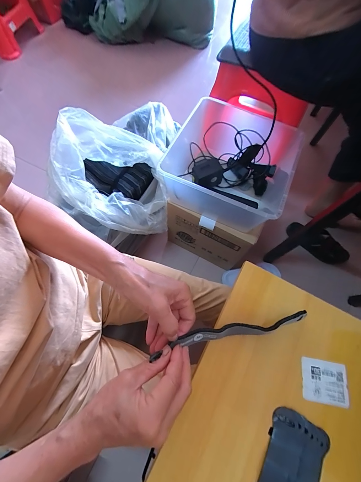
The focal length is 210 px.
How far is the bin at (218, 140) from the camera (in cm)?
58.5
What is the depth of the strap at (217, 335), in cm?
27.5
